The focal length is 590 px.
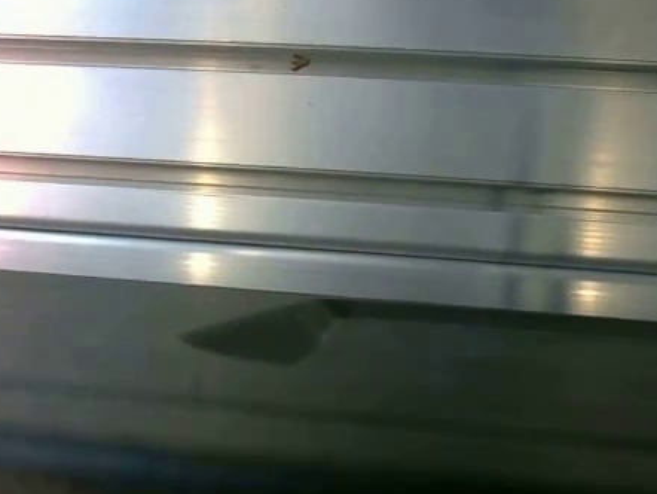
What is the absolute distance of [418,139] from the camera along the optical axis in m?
0.202

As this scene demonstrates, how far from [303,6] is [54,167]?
4.11 inches

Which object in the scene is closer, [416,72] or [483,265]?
[416,72]

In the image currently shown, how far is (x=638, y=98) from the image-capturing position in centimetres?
19.9

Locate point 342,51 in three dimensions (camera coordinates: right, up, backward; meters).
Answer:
(0.004, 0.063, -0.194)

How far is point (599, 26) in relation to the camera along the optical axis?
189 mm

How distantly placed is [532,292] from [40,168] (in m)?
0.188

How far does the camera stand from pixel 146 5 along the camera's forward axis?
0.640 feet

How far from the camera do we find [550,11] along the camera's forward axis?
0.190 meters

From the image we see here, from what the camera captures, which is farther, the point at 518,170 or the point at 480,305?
the point at 480,305

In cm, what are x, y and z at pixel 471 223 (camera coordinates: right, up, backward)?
(5.3, 0.8, -22.3)

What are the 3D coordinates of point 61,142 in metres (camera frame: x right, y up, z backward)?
(-0.093, 0.036, -0.203)

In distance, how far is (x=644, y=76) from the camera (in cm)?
19.9

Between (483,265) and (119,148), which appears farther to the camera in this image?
(483,265)

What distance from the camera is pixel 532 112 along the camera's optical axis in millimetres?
200

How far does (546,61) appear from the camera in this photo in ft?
0.633

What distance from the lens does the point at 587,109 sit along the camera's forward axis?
0.200 metres

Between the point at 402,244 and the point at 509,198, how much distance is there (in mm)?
42

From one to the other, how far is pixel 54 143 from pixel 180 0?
0.213 feet

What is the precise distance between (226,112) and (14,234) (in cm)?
10.3

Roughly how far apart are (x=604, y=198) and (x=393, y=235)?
7.7 centimetres
